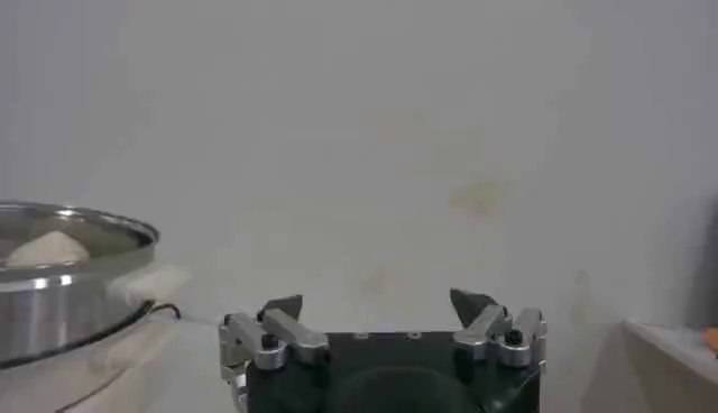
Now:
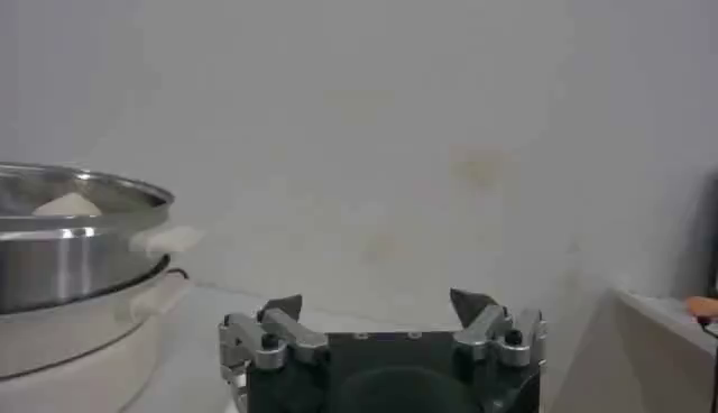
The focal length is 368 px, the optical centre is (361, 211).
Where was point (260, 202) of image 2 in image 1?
[255, 234]
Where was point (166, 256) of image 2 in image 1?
[148, 301]
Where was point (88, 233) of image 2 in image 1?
[64, 282]
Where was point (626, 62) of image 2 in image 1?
[624, 91]
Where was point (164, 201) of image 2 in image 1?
[150, 239]
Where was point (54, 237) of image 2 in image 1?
[27, 288]
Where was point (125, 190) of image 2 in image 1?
[109, 227]
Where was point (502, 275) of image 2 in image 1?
[505, 308]
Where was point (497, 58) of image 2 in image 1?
[494, 88]
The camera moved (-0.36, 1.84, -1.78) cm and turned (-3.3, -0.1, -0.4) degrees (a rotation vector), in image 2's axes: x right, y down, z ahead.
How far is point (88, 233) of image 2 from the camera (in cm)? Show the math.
Same point in image 1: (64, 282)
Lens distortion: small
With the camera's turn undone = (64, 282) rotated by (3.3, 0.1, 0.4) degrees = (67, 258)
Parallax in y = 258 − 233 = 25 px
Pixels from centre = 258 − 211 = 47 px
Depth = (focal length × move down − pixels from centre × move ahead) ÷ parallax = (368 × 1.84 − 47 × (-1.78)) ÷ 25 = (677.12 − (-83.66)) ÷ 25 = 760.78 ÷ 25 = 30.4 cm
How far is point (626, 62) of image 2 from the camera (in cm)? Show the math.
Same point in image 1: (624, 91)
Lens distortion: small
With the camera's turn undone = (624, 91) rotated by (3.3, 0.1, 0.4) degrees = (631, 69)
Parallax in y = 69 − 62 = 7 px, too small to triangulate
Depth by eye ≈ 61.5 cm
